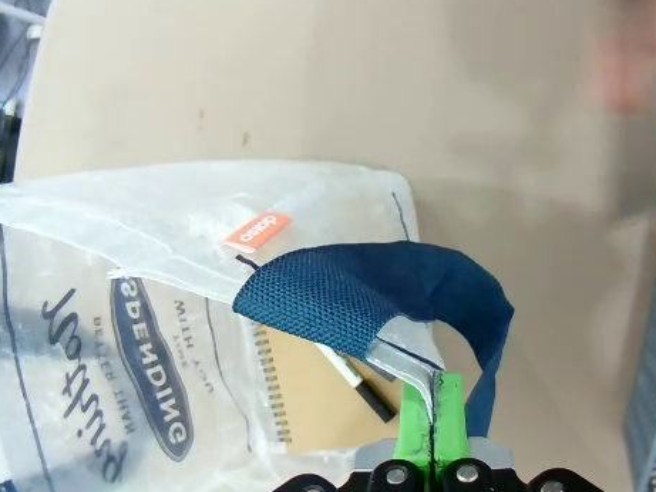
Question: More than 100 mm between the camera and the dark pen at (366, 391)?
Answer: yes

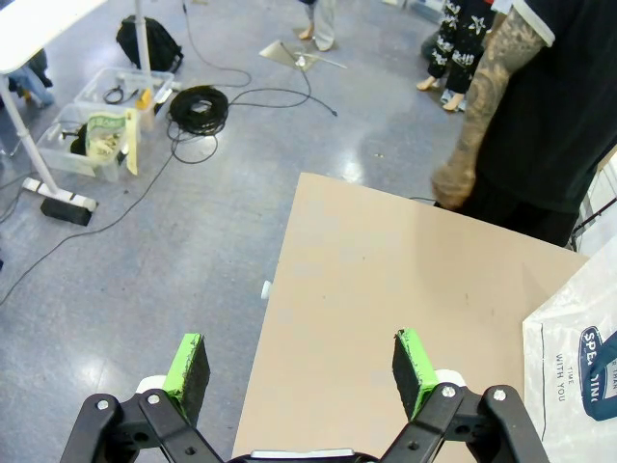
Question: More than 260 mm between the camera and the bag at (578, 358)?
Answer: yes

